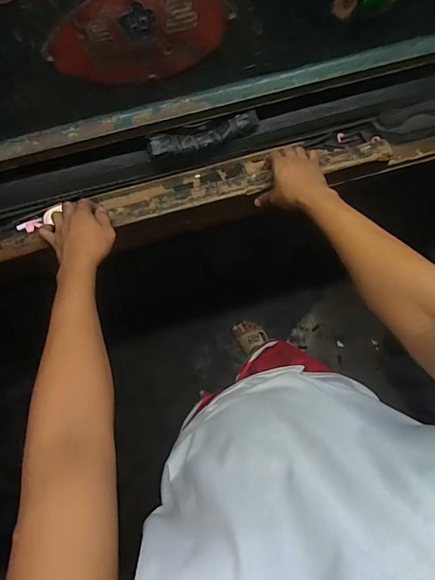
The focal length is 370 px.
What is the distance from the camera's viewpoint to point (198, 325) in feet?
5.030

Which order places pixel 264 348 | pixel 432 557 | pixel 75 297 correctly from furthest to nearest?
pixel 264 348 > pixel 75 297 > pixel 432 557

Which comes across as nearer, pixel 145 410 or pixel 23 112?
pixel 23 112

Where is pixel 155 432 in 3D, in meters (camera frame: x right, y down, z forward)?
(-0.241, 0.551, 1.439)

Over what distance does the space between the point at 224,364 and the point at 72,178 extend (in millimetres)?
1083

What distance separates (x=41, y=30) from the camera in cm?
41.9

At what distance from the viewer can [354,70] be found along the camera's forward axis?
0.587 m

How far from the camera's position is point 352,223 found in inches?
18.29

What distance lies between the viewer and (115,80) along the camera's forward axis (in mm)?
507

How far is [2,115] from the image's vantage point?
512 mm

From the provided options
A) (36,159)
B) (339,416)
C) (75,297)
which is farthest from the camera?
(36,159)

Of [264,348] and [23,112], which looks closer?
[23,112]

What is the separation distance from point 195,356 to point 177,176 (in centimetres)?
97.1

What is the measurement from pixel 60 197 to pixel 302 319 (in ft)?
3.744

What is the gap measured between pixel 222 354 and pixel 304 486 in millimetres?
1287

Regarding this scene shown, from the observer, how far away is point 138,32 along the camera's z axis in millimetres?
450

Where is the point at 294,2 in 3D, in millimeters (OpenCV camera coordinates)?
(96, -359, 465)

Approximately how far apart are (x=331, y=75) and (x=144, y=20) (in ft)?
0.995

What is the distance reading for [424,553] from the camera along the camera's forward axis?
182 mm

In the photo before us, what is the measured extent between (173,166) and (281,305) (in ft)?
3.349

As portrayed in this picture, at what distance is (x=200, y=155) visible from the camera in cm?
63.0

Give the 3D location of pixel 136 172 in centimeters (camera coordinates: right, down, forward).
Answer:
(-13.9, -20.2, 64.1)

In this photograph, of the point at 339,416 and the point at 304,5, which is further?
the point at 304,5
